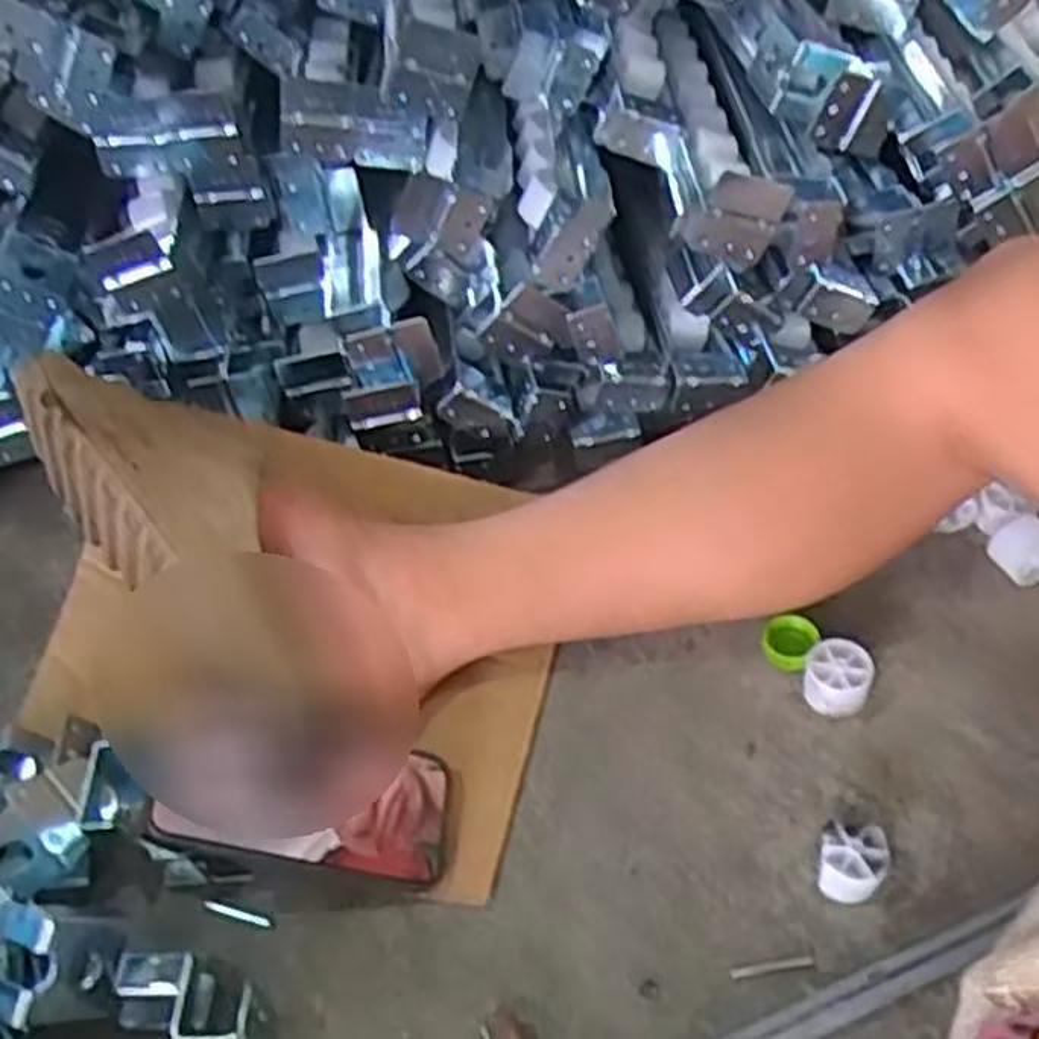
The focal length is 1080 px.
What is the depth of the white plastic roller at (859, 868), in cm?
51.8
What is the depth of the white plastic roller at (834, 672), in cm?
58.7
